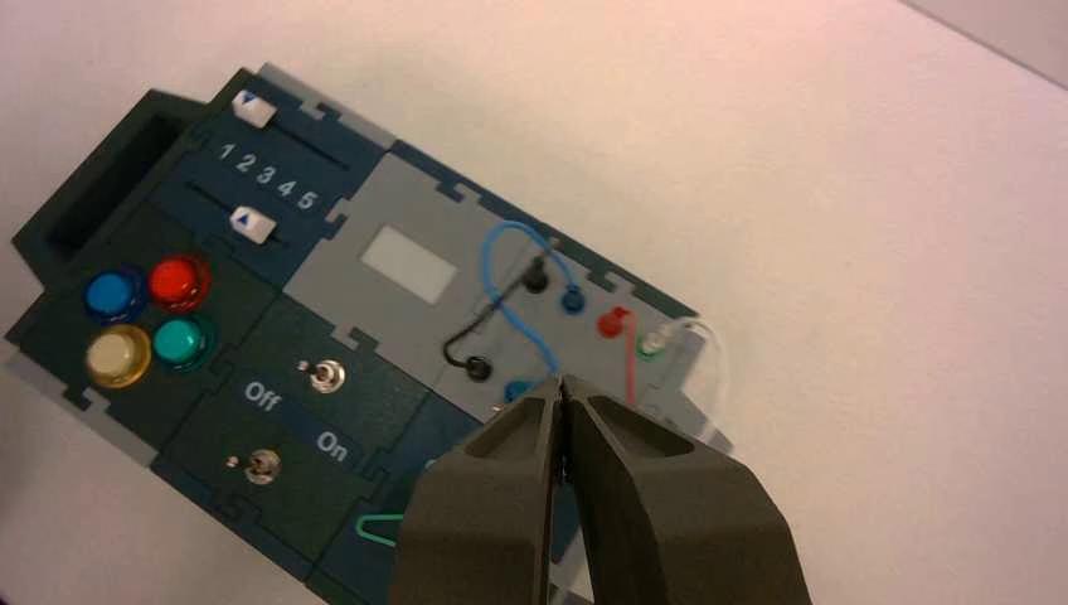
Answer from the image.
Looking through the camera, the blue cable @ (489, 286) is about 29 centimetres away.
